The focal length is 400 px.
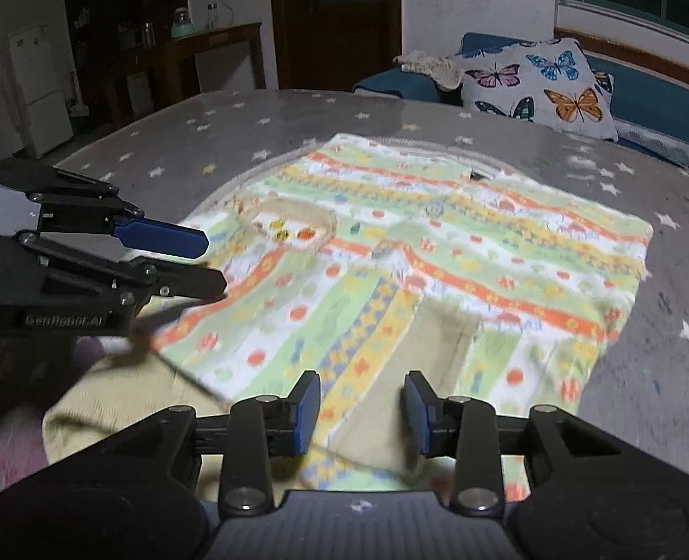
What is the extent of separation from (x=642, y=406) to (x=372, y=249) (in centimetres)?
19.9

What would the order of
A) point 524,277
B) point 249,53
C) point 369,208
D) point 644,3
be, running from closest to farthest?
point 524,277, point 369,208, point 644,3, point 249,53

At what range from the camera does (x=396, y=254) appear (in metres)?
0.261

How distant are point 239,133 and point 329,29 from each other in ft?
6.920

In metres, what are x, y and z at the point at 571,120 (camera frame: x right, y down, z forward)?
(0.834, -0.596, 1.210)

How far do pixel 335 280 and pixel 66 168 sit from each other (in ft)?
1.886

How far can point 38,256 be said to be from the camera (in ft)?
0.441

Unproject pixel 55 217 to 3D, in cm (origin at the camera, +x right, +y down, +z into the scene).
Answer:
(-15.5, -3.4, 16.8)

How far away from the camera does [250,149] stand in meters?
0.445

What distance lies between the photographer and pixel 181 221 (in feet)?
1.013

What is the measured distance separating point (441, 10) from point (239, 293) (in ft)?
6.712

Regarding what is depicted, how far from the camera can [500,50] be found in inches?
54.13

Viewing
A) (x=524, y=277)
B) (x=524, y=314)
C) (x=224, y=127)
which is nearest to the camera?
(x=524, y=314)

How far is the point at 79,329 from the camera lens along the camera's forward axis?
134 millimetres

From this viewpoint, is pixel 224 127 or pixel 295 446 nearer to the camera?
pixel 295 446

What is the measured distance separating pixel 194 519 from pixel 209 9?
296.1 cm

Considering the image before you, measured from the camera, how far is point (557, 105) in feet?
4.020

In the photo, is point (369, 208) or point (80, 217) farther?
point (369, 208)

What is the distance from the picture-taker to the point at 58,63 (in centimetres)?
297.2

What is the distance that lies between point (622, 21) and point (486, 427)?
8.205ft

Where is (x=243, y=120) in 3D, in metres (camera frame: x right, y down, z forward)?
(-0.154, -0.241, 0.555)

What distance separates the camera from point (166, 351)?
0.188 m

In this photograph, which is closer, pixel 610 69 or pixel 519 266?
pixel 519 266
